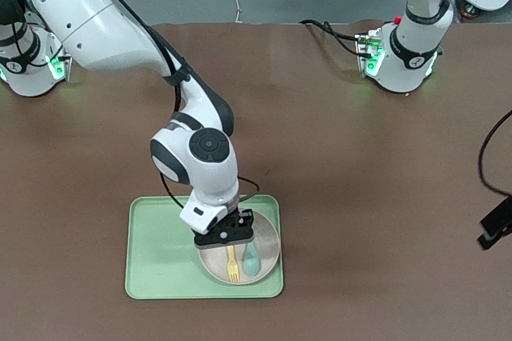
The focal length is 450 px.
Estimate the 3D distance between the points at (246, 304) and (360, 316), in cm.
27.0
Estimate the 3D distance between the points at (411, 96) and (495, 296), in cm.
58.7
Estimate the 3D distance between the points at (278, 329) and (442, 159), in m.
0.642
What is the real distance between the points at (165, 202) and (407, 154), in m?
0.665
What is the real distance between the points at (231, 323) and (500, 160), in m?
0.844
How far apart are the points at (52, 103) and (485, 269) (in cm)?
122.9
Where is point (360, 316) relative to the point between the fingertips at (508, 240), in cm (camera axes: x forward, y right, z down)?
36.4, -11.0, 18.9
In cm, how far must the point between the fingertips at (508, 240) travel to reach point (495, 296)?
45.9
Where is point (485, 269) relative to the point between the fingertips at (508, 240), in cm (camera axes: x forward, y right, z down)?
40.3, 20.8, 8.1
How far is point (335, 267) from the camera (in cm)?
111.0
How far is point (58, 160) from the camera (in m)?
1.233
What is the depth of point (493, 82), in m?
1.296
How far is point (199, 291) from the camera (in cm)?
109.0
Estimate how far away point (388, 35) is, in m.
1.213
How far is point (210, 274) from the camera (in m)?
1.090
